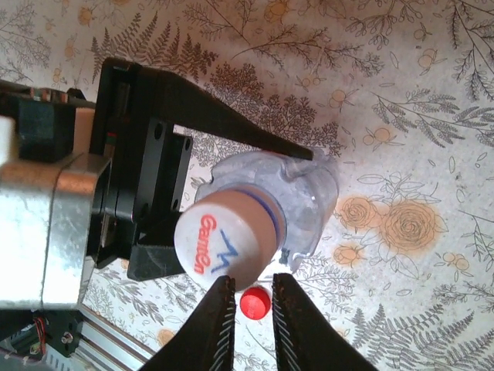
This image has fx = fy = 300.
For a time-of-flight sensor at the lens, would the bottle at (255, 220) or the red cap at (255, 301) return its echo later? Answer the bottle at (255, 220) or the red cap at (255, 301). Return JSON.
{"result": "the red cap"}
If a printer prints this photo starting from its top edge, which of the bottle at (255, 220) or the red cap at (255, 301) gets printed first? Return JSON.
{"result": "the bottle"}
